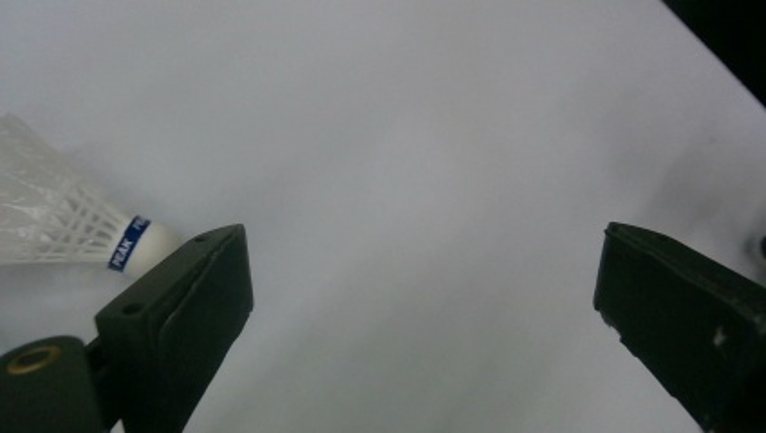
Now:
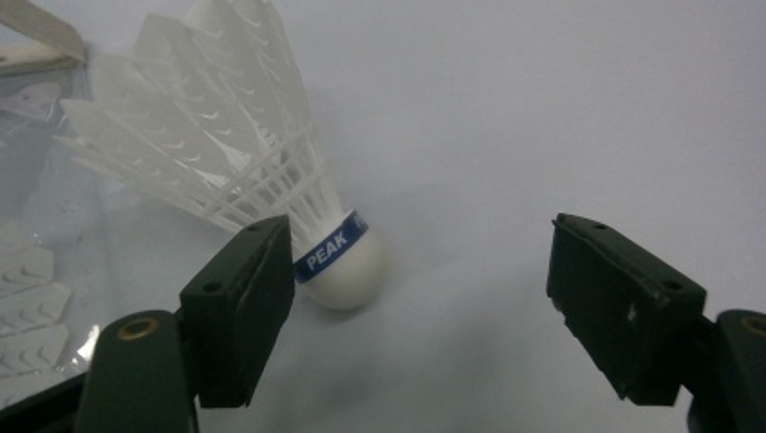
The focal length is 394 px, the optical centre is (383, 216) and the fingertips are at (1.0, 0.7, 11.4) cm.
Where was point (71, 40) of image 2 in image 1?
out of view
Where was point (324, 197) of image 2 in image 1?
[115, 217]
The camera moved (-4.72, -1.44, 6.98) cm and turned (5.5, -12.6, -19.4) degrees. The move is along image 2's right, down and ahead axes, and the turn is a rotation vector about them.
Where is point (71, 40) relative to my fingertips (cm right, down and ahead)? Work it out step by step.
Match in image 1: out of view, so can't triangulate
Estimated depth ~ 12.9 cm
Right of the camera = (x - centre x) * depth / focal length = (71 - 383) * 12.9 / 394 = -10.2 cm
Down from the camera = (y - centre y) * depth / focal length = (40 - 216) * 12.9 / 394 = -5.8 cm
Offset = (right, down, depth) - fingertips = (-10.2, -5.8, 12.9) - (1.0, 0.7, 11.4) = (-11.2, -6.5, 1.5) cm
Would the fingertips close on that exact spot? no
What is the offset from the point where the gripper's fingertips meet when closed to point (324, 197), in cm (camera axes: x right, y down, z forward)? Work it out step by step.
Match in image 1: (115, 217)
Lens distortion: small
Without the rotation = (115, 217) rotated by (-5.5, 12.6, 19.4) degrees = (233, 187)
Disparity in x = 233 - 324 = -91 px
Pixels from centre = 233 - 383 = -150 px
Depth = (focal length * move right - pixels from centre * move ahead) / disparity = (394 * (-4.72) - (-150) * 6.98) / (-91) = (-1859.68 - (-1047)) / (-91) = -812.68 / (-91) = 8.9 cm
Right of the camera = (x - centre x) * depth / focal length = (324 - 383) * 8.9 / 394 = -1.3 cm
Down from the camera = (y - centre y) * depth / focal length = (197 - 216) * 8.9 / 394 = -0.4 cm
Offset = (right, down, depth) - fingertips = (-1.3, -0.4, 8.9) - (1.0, 0.7, 11.4) = (-2.3, -1.1, -2.5) cm
Would the fingertips close on that exact spot? no
